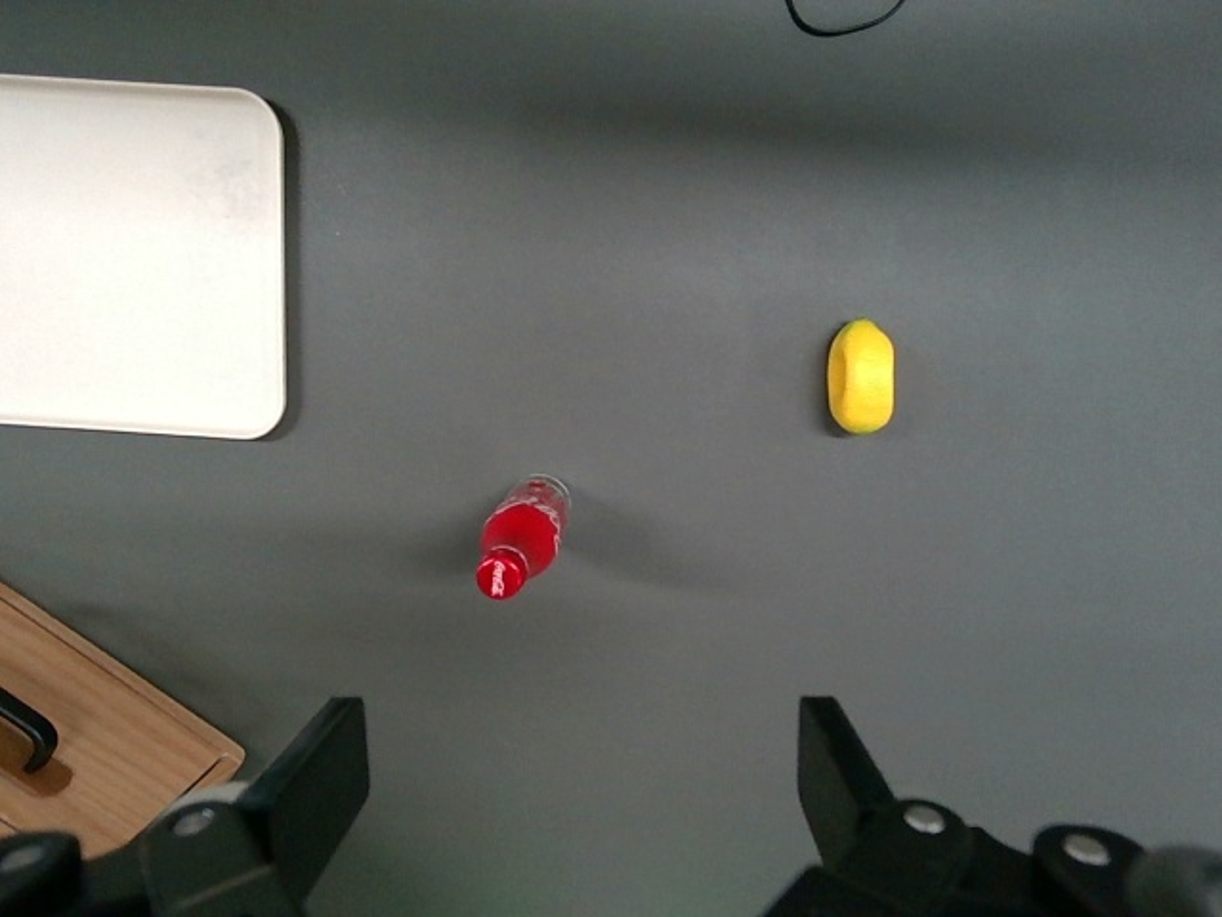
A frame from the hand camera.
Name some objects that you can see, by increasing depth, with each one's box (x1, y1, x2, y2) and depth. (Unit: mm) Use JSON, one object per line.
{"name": "red bottle", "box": [475, 476, 571, 600], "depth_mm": 464}
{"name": "yellow block", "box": [827, 319, 894, 434], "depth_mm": 543}
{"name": "wooden box", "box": [0, 585, 244, 858], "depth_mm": 574}
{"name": "white tray", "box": [0, 76, 284, 439], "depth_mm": 588}

